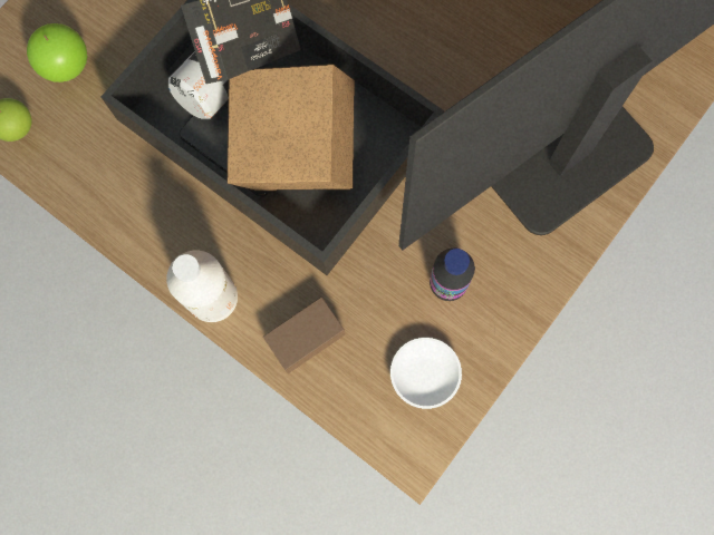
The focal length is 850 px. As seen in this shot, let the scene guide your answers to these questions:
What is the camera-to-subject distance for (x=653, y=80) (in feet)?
3.981

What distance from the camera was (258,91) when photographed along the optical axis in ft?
3.539

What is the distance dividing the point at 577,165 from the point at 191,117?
21.38 inches

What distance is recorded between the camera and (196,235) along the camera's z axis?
1171 millimetres

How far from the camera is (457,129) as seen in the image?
29.90 inches

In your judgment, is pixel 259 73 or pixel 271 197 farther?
pixel 271 197

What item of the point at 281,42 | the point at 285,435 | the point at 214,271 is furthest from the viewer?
the point at 285,435

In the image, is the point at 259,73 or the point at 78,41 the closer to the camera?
the point at 259,73

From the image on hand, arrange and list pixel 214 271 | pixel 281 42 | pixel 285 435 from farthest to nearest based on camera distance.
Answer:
pixel 285 435, pixel 281 42, pixel 214 271

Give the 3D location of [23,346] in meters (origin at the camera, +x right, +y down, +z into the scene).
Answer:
(-0.802, 0.189, 2.052)

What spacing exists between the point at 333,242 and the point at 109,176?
0.347m

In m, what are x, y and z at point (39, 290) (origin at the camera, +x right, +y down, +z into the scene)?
(-0.776, 0.056, 2.084)

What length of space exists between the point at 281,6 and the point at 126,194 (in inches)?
13.20

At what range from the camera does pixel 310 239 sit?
3.819 ft

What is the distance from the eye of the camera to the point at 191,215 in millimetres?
1179

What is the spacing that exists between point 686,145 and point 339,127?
136.7cm

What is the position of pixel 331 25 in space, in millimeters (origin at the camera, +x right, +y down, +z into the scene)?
(-37, -354, 1244)

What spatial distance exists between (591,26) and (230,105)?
0.499 metres

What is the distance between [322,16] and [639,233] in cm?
115.8

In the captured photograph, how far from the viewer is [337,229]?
1167 millimetres

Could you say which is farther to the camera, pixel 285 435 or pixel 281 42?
pixel 285 435

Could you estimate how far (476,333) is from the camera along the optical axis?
3.712 ft

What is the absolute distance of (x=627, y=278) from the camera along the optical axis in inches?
81.22
